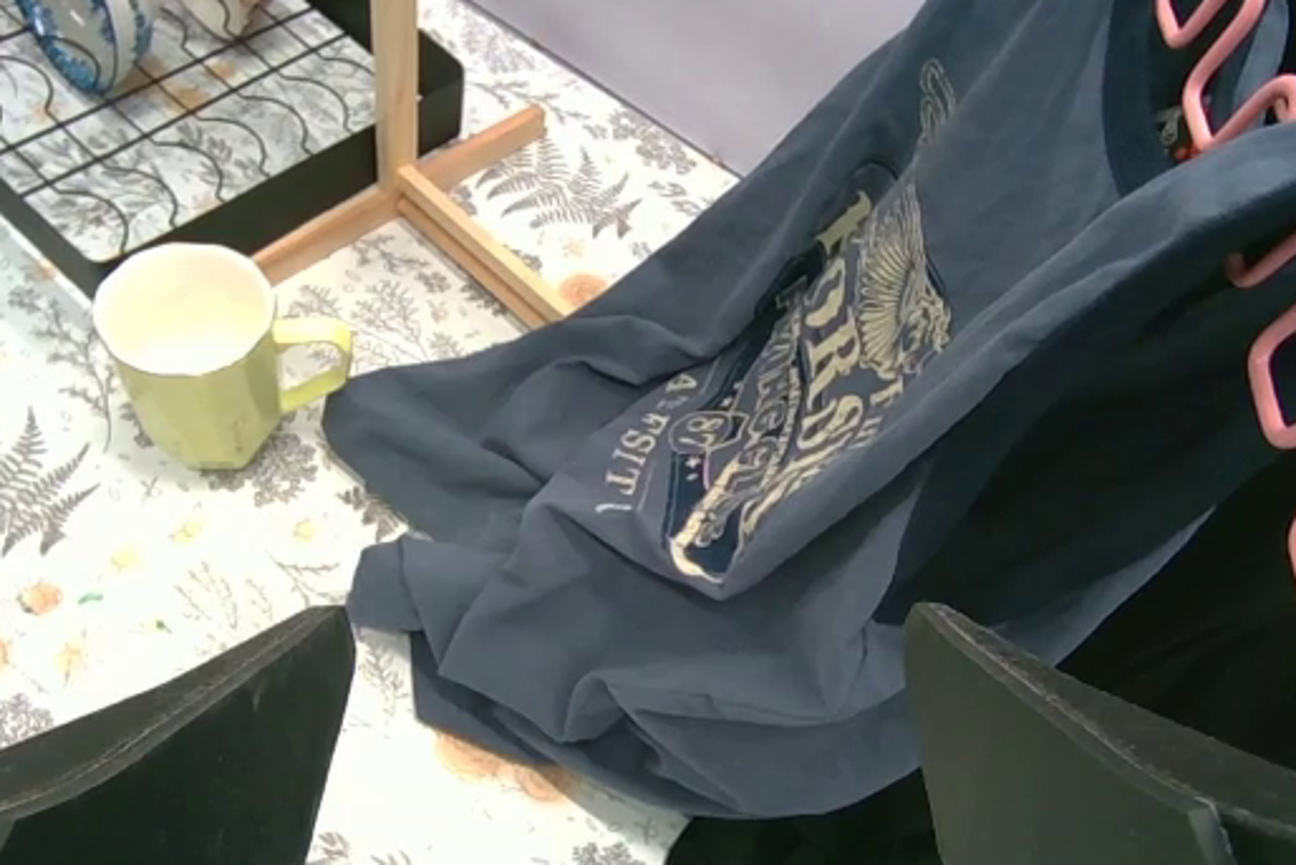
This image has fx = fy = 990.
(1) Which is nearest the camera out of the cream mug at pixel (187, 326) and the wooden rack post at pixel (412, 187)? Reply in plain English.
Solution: It looks like the cream mug is nearer.
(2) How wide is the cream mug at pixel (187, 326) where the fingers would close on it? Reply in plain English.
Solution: About 10.7 centimeters across.
